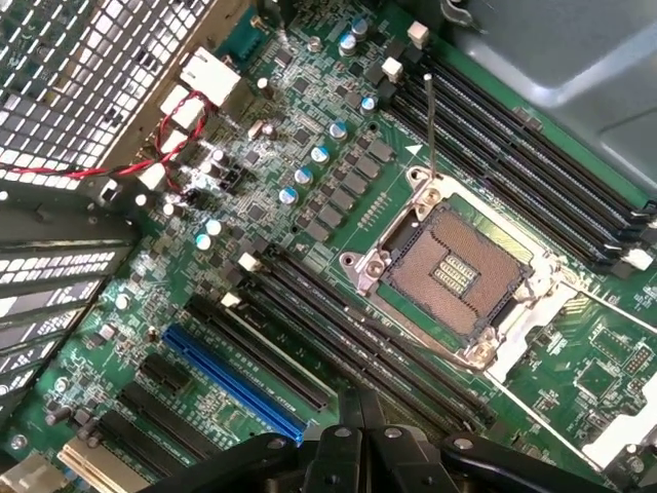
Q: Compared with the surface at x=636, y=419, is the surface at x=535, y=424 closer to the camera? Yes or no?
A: No.
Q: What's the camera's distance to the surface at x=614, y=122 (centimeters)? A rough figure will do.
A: 18 cm.
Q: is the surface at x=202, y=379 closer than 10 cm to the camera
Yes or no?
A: No.
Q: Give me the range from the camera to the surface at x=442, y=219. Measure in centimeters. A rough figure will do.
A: 21 cm or so.
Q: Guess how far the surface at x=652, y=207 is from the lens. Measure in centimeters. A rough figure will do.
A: Around 19 cm.
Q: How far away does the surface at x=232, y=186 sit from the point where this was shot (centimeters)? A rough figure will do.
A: I'd estimate 20 cm.
